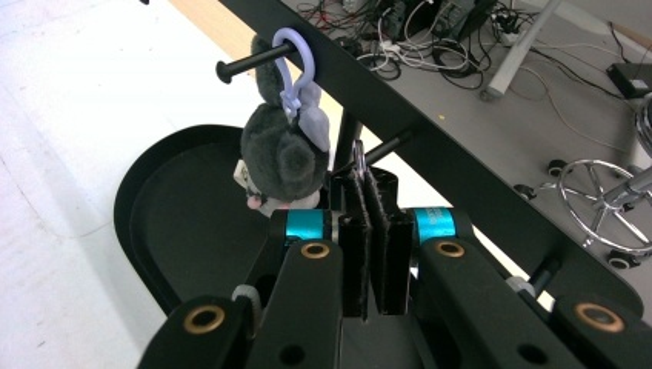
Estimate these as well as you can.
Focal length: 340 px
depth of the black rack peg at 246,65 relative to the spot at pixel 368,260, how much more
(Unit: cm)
Roughly 5.5 cm farther from the camera.

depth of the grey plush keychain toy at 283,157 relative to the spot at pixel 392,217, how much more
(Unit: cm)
Roughly 9.5 cm farther from the camera.

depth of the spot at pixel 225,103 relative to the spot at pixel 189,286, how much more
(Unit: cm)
Roughly 10.0 cm farther from the camera.

